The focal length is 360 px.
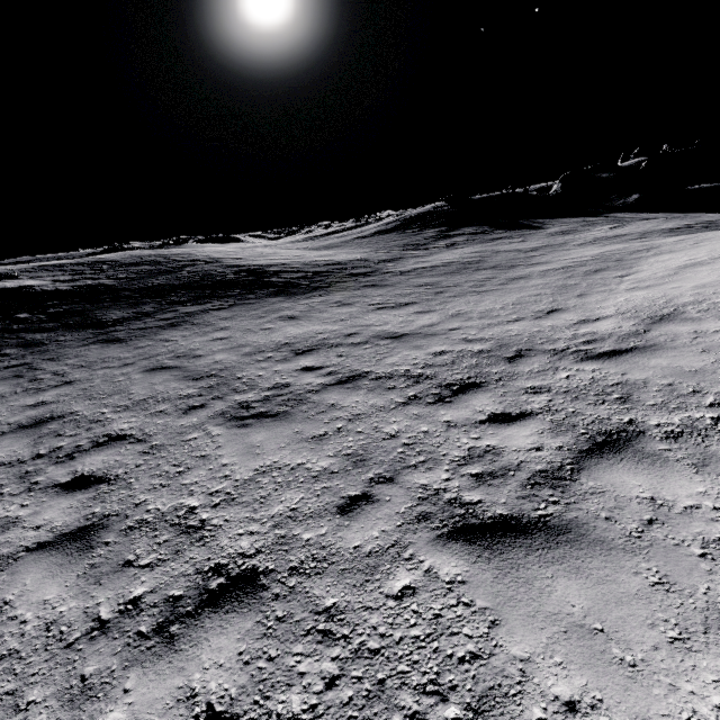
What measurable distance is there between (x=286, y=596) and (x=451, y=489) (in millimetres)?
1829

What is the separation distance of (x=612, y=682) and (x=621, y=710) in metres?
0.13

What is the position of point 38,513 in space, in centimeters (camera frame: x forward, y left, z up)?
(445, 397, -190)

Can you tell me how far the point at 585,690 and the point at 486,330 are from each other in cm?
661

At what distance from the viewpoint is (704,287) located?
728 centimetres

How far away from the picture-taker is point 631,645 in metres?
2.15

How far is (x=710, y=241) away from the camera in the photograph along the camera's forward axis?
37.2 ft

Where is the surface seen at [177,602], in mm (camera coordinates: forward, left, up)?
(3035, 1541, -2044)

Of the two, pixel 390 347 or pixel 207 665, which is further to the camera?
pixel 390 347

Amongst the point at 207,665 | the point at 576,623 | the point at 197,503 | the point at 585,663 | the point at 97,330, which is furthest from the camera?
the point at 97,330

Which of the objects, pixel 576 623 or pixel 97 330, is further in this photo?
pixel 97 330

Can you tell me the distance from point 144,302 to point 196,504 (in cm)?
1396

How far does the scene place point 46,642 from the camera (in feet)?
9.46

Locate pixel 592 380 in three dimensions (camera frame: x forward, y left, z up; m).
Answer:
(5.09, -3.28, -0.29)

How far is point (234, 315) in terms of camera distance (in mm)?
12578

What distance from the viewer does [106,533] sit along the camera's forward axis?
393 cm

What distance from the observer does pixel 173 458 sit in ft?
16.9

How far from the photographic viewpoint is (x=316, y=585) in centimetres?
298

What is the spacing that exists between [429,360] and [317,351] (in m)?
2.75

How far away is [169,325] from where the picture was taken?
40.3 feet

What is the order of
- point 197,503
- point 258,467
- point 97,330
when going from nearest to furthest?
point 197,503 < point 258,467 < point 97,330

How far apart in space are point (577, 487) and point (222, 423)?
197 inches
